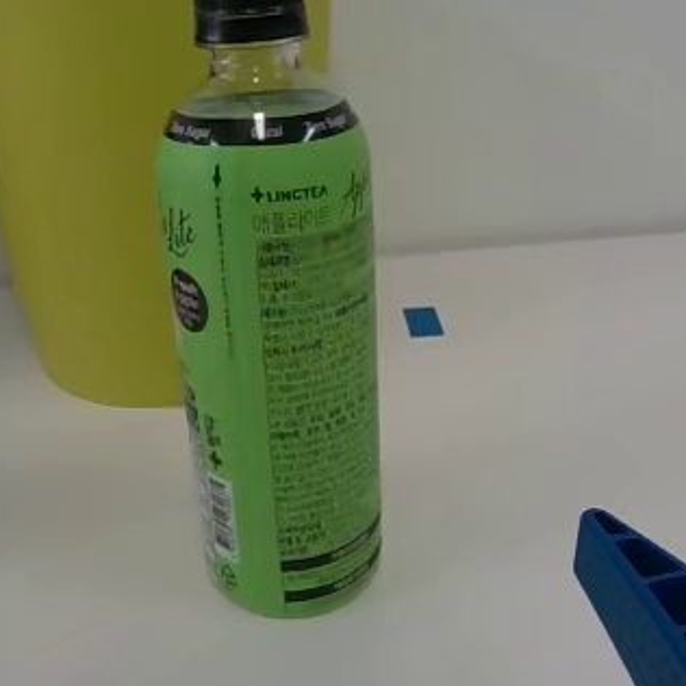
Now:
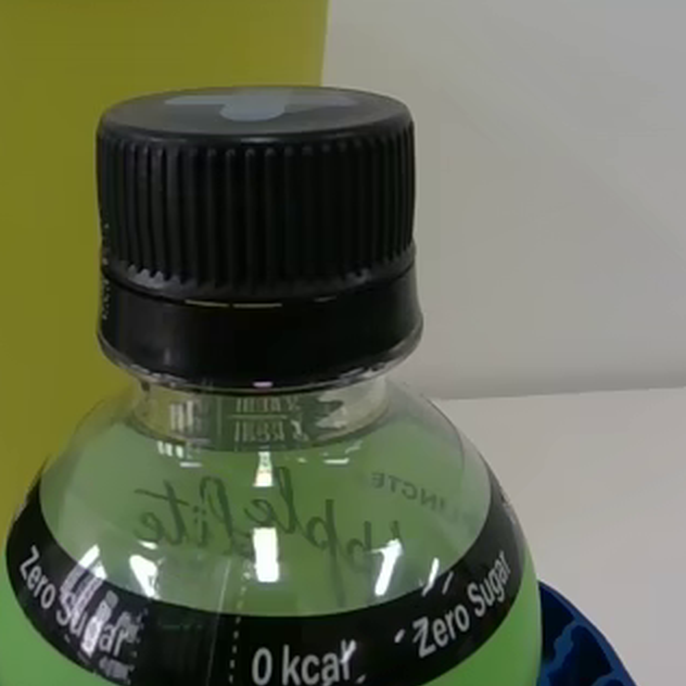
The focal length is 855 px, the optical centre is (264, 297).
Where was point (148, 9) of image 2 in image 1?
out of view
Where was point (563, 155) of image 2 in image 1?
[531, 51]
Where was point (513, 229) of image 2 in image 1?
[494, 112]
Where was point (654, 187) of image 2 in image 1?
[606, 74]
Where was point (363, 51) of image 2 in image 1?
out of view
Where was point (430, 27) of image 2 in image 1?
out of view
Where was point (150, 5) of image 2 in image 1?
out of view
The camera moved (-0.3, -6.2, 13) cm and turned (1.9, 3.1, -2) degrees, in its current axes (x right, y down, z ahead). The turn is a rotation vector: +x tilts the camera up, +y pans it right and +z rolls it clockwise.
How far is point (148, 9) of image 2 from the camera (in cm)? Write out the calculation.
Same point in image 1: out of view, so can't triangulate
Estimated depth ≈ 19.9 cm
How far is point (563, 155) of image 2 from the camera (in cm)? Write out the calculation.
Same point in image 1: (531, 51)
Lens distortion: small
With the camera's turn undone = (531, 51) rotated by (-1.9, -3.1, 2) degrees = (487, 93)
Parallax in x = 487 − 563 = -76 px
Pixels from centre = 487 − 264 = 223 px
Depth = (focal length × move right − pixels from centre × move ahead) ÷ parallax = (855 × (-0.3) − 223 × 13) ÷ (-76) = (-256.5 − 2899) ÷ (-76) = -3155.5 ÷ (-76) = 41.5 cm
